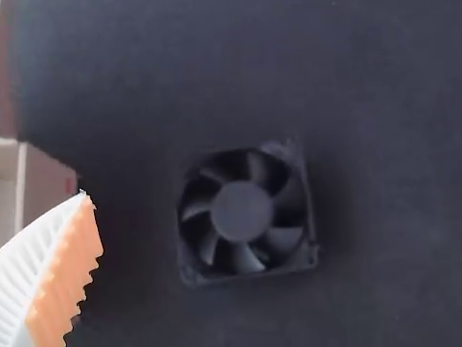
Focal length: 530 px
Confirm or deny: the fan located at (x=243, y=212) is wider than 20 cm. No
